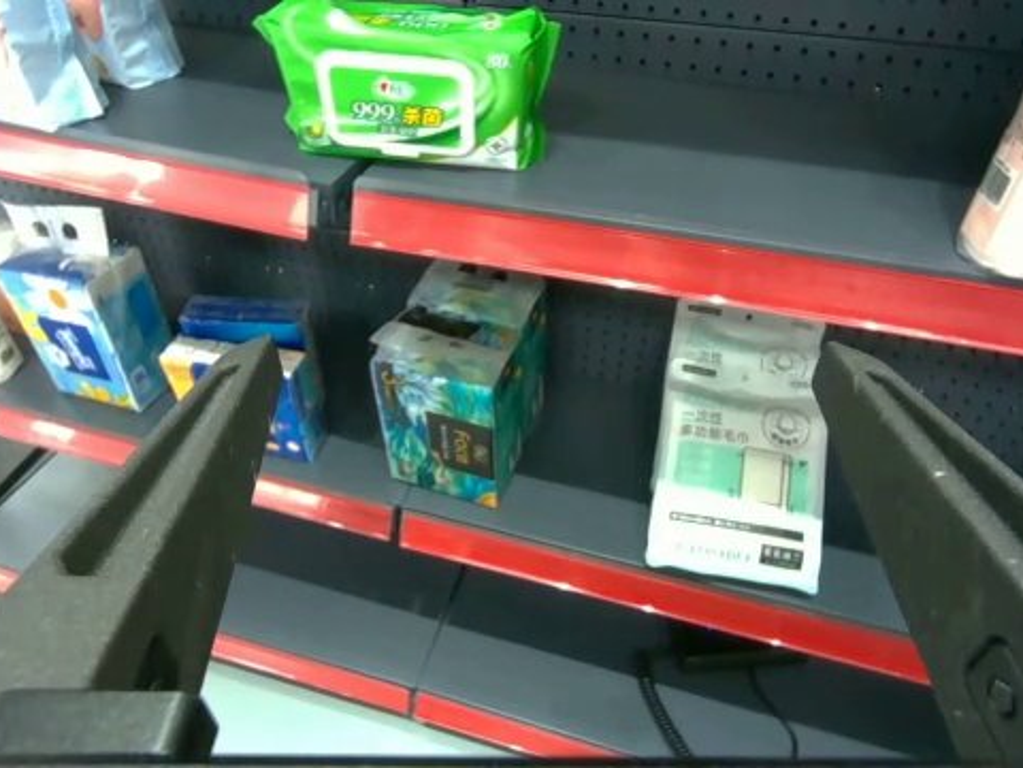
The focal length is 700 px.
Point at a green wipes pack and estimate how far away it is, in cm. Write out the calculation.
Position in the image: (412, 84)
Edges: (279, 76), (545, 91)
Size in the image = sqrt((545 - 279)^2 + (91 - 76)^2) = 266 px
Real size ≈ 19.2 cm
Depth = focal length * real size / size in the image = 700 * 19.2 / 266 = 50.5 cm
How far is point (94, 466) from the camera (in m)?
1.225
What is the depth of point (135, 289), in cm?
80.6
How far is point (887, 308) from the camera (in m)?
0.448
